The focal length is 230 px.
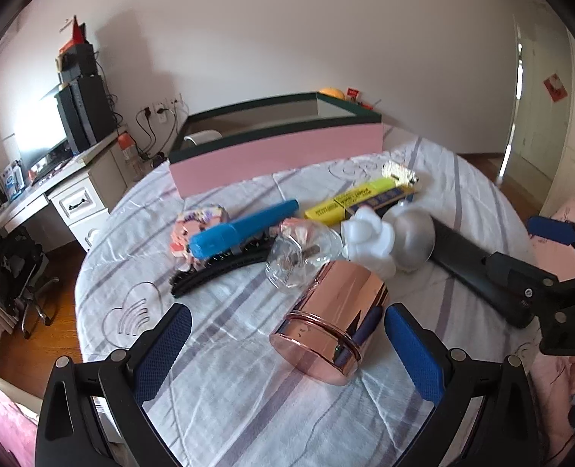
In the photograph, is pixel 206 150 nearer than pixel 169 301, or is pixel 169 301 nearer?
pixel 169 301

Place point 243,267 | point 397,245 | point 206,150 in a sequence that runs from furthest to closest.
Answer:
point 206,150, point 243,267, point 397,245

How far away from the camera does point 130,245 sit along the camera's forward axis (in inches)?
7.93

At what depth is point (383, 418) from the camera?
8.2 cm

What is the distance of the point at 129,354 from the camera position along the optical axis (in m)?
0.061

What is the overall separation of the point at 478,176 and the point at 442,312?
9.66 inches

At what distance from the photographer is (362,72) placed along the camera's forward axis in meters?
1.168

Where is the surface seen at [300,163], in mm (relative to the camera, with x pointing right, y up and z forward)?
(16, 87, 281)

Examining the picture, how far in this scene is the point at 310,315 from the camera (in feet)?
0.315

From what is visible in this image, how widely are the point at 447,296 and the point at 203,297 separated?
0.170 metres

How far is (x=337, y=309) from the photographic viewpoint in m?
0.097

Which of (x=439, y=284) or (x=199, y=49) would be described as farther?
(x=199, y=49)

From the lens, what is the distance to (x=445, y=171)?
0.821 feet

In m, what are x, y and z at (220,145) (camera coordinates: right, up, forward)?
(-0.075, 0.098, 0.240)

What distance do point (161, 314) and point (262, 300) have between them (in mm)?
75

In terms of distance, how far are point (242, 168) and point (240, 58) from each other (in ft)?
3.761

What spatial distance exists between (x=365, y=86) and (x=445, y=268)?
1.516 m

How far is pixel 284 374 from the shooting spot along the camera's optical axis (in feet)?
0.355

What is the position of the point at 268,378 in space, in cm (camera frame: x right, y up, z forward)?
(-1.0, -7.7, 10.7)

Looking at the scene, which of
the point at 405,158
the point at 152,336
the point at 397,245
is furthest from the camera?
the point at 405,158

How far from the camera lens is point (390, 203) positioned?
0.618 feet

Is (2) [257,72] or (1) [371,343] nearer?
(1) [371,343]

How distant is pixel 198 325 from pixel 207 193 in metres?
0.170
